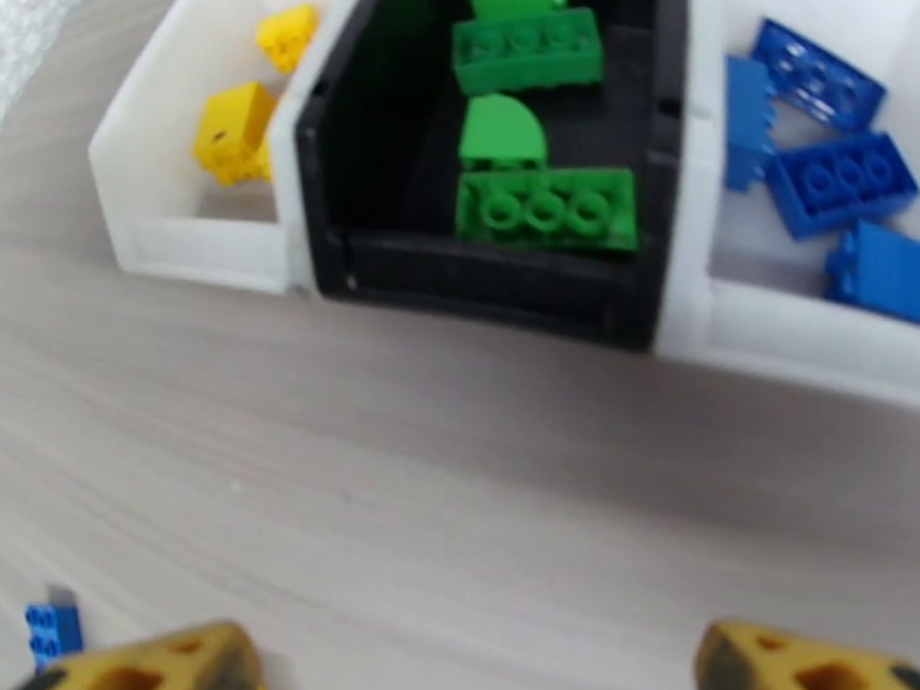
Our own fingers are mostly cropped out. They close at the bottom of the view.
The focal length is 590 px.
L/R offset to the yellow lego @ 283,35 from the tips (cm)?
Probably 10.7cm left.
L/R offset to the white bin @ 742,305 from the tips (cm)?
Probably 7.4cm right.
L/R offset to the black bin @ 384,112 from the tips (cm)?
Probably 4.0cm left.
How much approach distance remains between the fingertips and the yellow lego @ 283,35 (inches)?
Estimated 9.8in.
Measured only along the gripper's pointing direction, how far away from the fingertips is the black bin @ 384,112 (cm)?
Close to 17.1cm.
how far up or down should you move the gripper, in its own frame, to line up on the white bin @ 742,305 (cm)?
Move the gripper 2.7cm up.
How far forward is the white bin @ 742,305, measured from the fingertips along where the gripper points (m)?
Approximately 0.096m.
